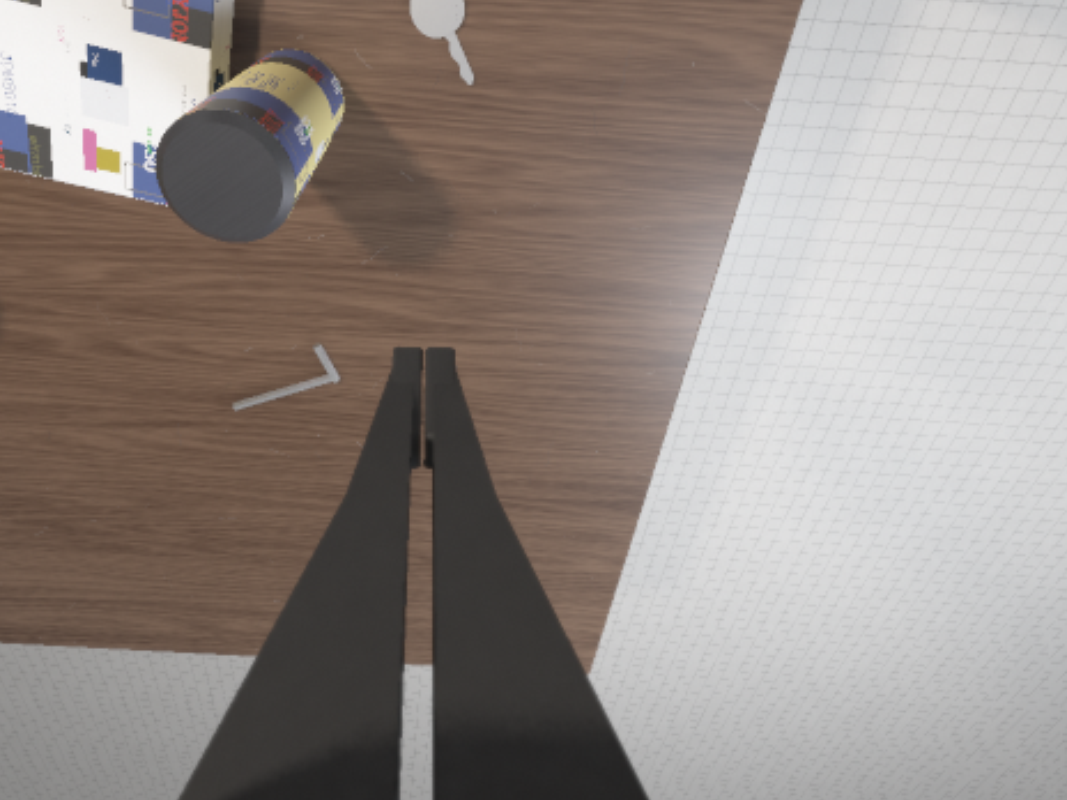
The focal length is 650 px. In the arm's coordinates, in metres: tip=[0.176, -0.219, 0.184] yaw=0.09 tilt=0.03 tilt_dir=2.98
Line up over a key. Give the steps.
Key: pixel (442, 17)
Spot straight below the gripper: (441, 106)
Offset right in the image ≈ -0.001 m
Offset up in the image ≈ 0.046 m
Image right, in the arm's axes = (cos(yaw), sin(yaw)) = (cos(0.09), sin(0.09)) = (0.996, 0.090)
Image up, in the arm's axes = (-sin(yaw), cos(yaw)) = (-0.090, 0.996)
Move = offset right × image right + offset up × image up = -0.001 × (0.996, 0.090) + 0.046 × (-0.090, 0.996) = (-0.005, 0.046) m
Goal = tip + move = (0.176, -0.219) + (-0.005, 0.046) = (0.171, -0.173) m
Distance to move = √((-0.005)² + 0.046²) = 0.046 m
Lined up to begin with (within 0.02 m)? 0.046 ≥ 0.02, so no
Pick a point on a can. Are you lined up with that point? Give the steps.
Can: pixel (249, 148)
Spot straight below the gripper: (441, 106)
Offset right in the image ≈ -0.068 m
Offset up in the image ≈ 0.015 m (measured in the arm's xy plane; from this camera angle, the point appears below the landing spot)
Image right, in the arm's axes = (cos(yaw), sin(yaw)) = (cos(0.09), sin(0.09)) = (0.996, 0.090)
Image up, in the arm's axes = (-sin(yaw), cos(yaw)) = (-0.090, 0.996)
Move = offset right × image right + offset up × image up = -0.068 × (0.996, 0.090) + 0.015 × (-0.090, 0.996) = (-0.069, 0.009) m
Goal = tip + move = (0.176, -0.219) + (-0.069, 0.009) = (0.107, -0.210) m
Distance to move = √((-0.069)² + 0.009²) = 0.070 m
Lined up (within 0.02 m)? 0.070 ≥ 0.02, so no
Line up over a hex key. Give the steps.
Hex key: pixel (295, 387)
Spot straight below the gripper: (441, 106)
Offset right in the image ≈ -0.096 m
Offset up in the image ≈ -0.196 m
Image right, in the arm's axes = (cos(yaw), sin(yaw)) = (cos(0.09), sin(0.09)) = (0.996, 0.090)
Image up, in the arm's axes = (-sin(yaw), cos(yaw)) = (-0.090, 0.996)
Move = offset right × image right + offset up × image up = -0.096 × (0.996, 0.090) + (-0.196) × (-0.090, 0.996) = (-0.078, -0.204) m
Goal = tip + move = (0.176, -0.219) + (-0.078, -0.204) = (0.098, -0.423) m
Distance to move = √((-0.078)² + (-0.204)²) = 0.218 m
Lined up to begin with (within 0.02 m)? 0.218 ≥ 0.02, so no
